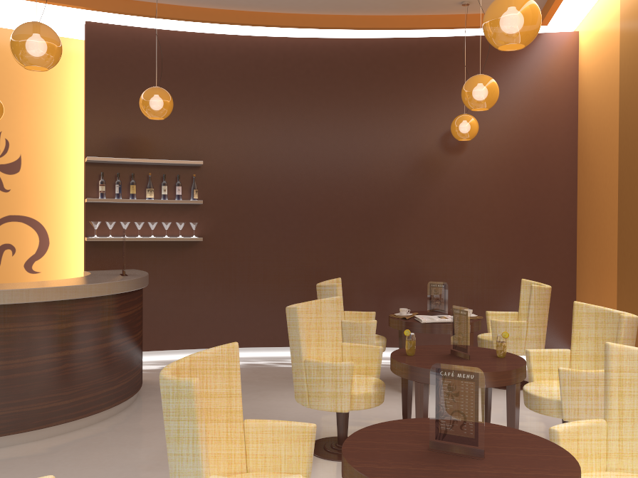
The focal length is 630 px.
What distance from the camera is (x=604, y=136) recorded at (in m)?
6.28

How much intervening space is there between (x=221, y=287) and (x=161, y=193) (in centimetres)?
130

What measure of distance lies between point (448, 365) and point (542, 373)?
2400 mm

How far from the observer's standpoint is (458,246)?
24.6 feet

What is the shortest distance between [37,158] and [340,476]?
17.8ft

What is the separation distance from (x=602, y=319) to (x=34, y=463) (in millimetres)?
3905

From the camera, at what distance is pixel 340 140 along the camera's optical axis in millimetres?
7552

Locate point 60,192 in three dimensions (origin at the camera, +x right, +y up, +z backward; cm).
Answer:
(-309, 56, -748)

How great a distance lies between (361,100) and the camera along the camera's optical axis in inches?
297

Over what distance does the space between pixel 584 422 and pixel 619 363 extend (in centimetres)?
31

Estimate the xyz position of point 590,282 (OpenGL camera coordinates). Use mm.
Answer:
(2861, -461, -6740)

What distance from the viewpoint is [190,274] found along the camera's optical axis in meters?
7.33

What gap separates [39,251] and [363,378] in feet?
15.4

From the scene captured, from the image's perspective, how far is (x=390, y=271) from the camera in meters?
7.58

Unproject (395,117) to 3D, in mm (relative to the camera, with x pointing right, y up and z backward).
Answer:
(910, 1447, -7539)

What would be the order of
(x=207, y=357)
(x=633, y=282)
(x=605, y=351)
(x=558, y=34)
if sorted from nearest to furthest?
(x=207, y=357) < (x=605, y=351) < (x=633, y=282) < (x=558, y=34)

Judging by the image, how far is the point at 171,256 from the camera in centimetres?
727

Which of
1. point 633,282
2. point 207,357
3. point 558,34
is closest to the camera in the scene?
point 207,357

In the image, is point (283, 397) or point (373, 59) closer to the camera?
point (283, 397)

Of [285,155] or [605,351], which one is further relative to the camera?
[285,155]

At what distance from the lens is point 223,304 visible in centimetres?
743

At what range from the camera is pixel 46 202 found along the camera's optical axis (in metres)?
7.40
